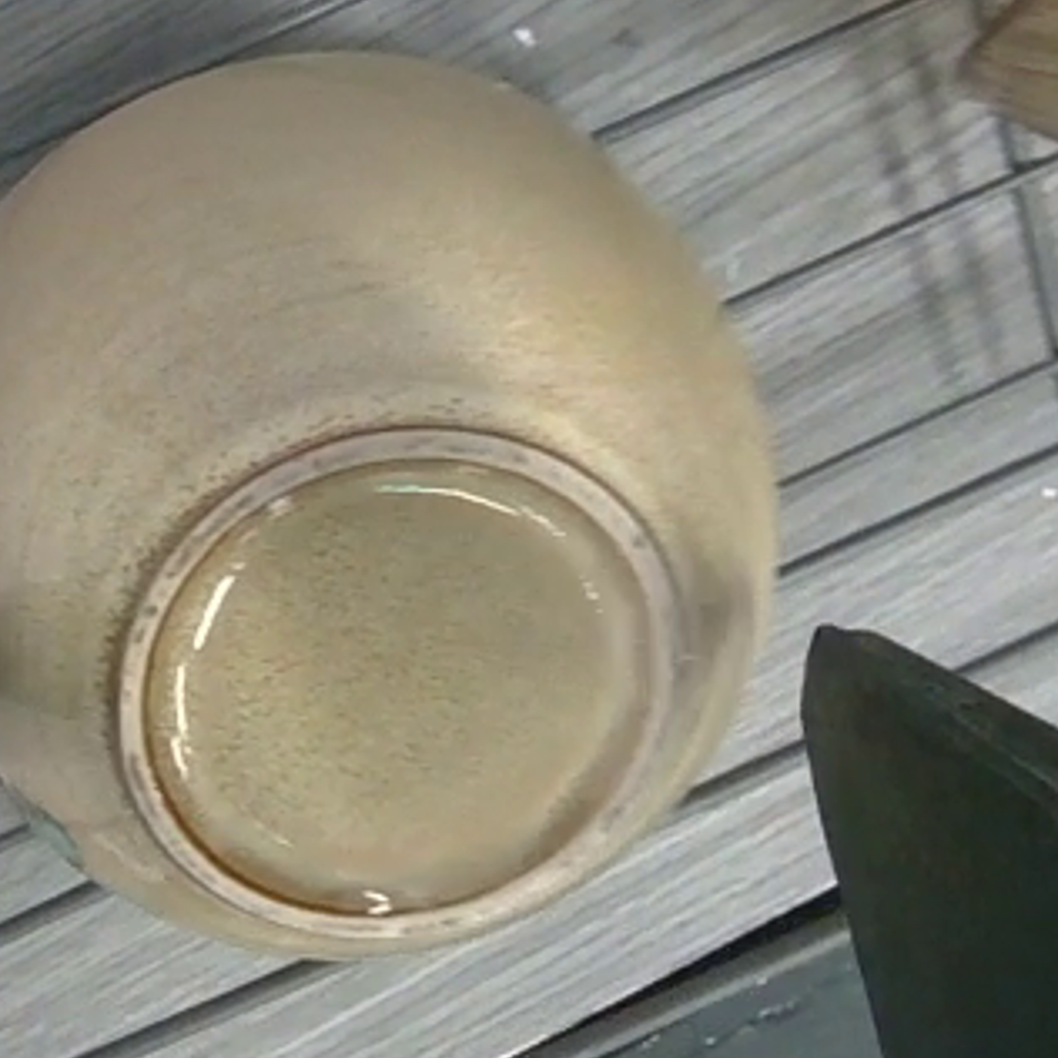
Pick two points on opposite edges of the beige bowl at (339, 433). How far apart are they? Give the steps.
Actual size ~ 10.0 cm
Edge pixels: (190, 82), (497, 922)
Apparent size = sqrt((497 - 190)**2 + (922 - 82)**2) = 894 px
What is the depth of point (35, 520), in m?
0.145
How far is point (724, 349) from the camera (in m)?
0.167
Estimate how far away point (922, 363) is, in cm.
23.8
